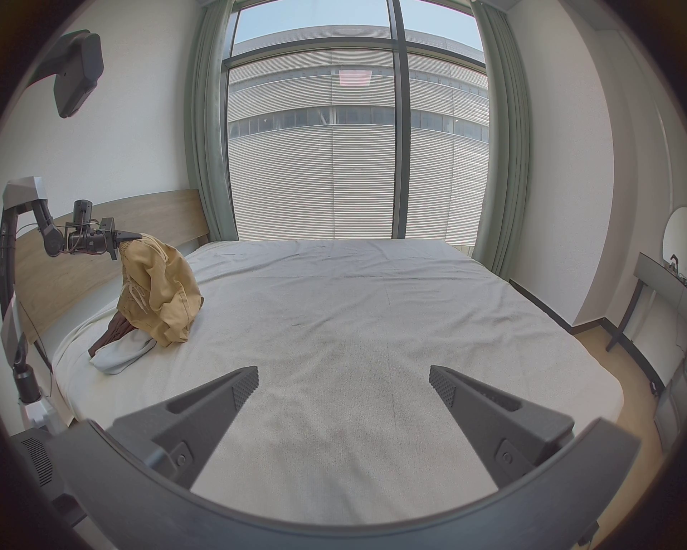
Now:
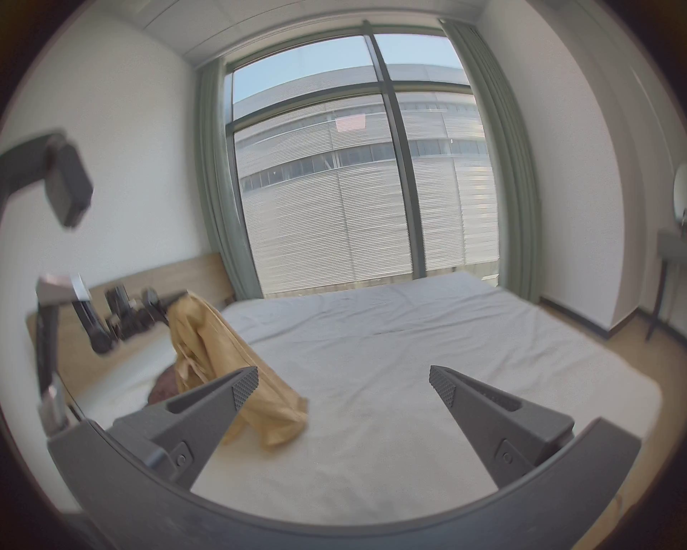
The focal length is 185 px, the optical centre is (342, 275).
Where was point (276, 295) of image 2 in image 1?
[251, 241]
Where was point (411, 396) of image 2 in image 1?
[374, 331]
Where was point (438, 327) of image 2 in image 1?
[408, 279]
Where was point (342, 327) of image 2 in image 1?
[314, 268]
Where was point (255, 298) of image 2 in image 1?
[229, 240]
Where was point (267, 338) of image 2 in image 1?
[238, 273]
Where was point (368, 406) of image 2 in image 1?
[330, 336]
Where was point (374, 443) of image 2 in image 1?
[333, 370]
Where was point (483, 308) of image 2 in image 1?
[454, 271]
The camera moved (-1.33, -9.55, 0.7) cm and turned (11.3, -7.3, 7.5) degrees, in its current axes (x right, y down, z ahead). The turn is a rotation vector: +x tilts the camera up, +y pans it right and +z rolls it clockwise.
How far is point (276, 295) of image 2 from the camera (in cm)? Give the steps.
In image 1: (251, 241)
Lens distortion: too large to triangulate
Depth ~ 162.0 cm
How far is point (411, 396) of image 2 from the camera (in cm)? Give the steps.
In image 1: (374, 331)
Lens distortion: too large to triangulate
Depth ~ 41.1 cm
